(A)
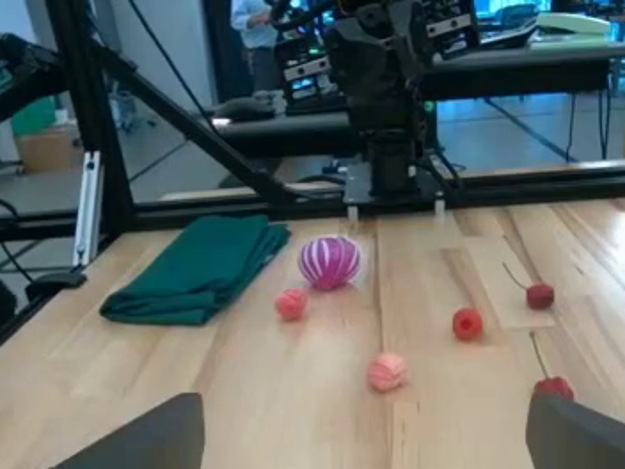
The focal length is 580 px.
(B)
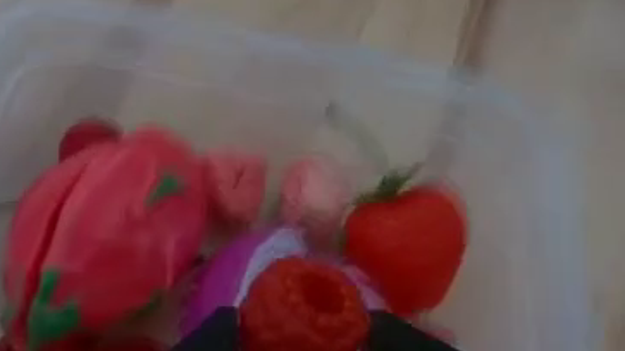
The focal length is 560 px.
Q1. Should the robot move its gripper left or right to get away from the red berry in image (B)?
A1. Right.

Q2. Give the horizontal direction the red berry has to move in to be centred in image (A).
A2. Left.

